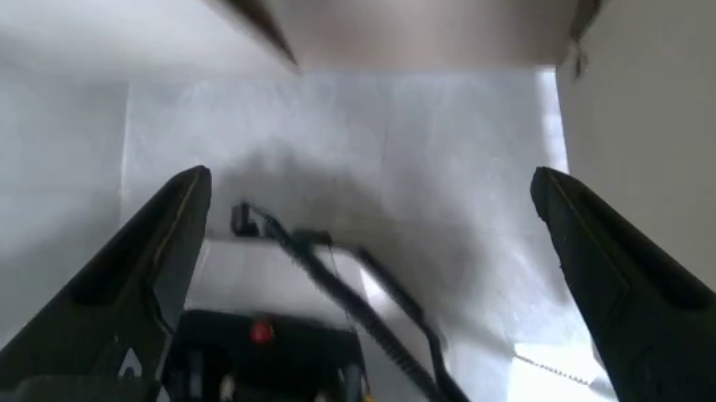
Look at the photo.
Please tell me the depth of the point at column 340, row 165 as seen from the camera. Report lengths in centimetres. Return JSON.

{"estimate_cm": 78.7}

What's the depth of the point at column 23, row 277 in this frame in centimetres? Return JSON.

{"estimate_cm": 71.6}

Which is further off, the point at column 324, row 393 or the point at column 11, row 91? Return JSON.

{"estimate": "point at column 11, row 91"}

Of the point at column 139, row 151 and the point at column 24, row 257, which one is farther from the camera? Return JSON.

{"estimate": "point at column 139, row 151"}

Give the 3D distance separating the point at column 23, row 277 and the point at column 11, row 91. Report lengths in centimetres. Return JSON.

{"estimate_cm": 30.9}

What is the distance between the camera and the point at column 105, row 117 in centimetres? Return JSON.

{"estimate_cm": 83.9}

How much distance lies between the point at column 324, row 393 and the point at column 105, row 117, point to point in centimetres? Return JSON.

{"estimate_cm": 68.3}

